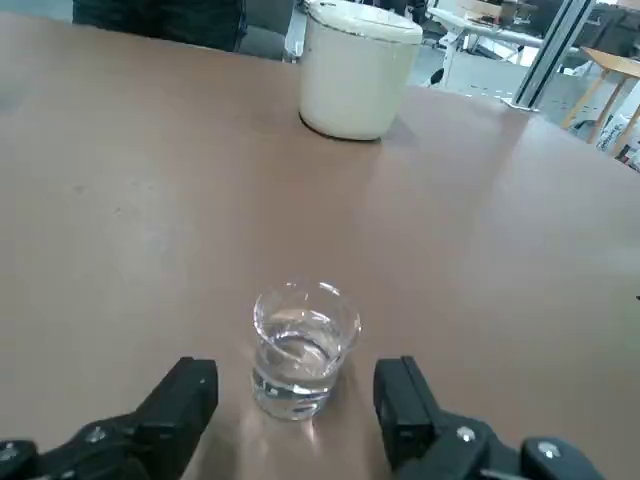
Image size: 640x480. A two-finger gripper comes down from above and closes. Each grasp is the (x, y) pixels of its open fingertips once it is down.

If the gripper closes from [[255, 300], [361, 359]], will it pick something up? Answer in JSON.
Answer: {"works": true}

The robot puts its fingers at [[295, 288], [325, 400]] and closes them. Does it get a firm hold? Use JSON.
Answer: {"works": false, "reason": "finger_hits_object"}

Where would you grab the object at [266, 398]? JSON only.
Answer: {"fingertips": [[240, 324], [374, 348]]}

